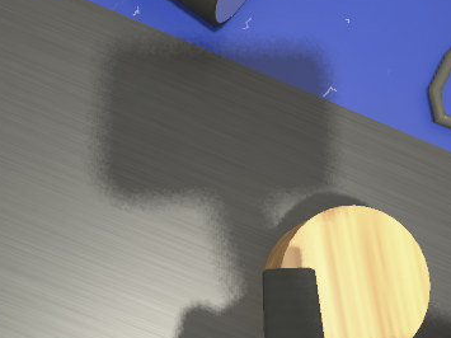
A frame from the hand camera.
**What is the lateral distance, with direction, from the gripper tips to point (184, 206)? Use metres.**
left 0.052 m

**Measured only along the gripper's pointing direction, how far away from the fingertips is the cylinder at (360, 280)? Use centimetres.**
approximately 1.1 cm

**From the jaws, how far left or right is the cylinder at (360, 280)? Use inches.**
left 0.4 in

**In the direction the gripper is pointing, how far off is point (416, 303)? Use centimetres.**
approximately 0.8 cm

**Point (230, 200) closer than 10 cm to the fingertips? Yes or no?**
yes

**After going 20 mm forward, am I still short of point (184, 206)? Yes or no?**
yes

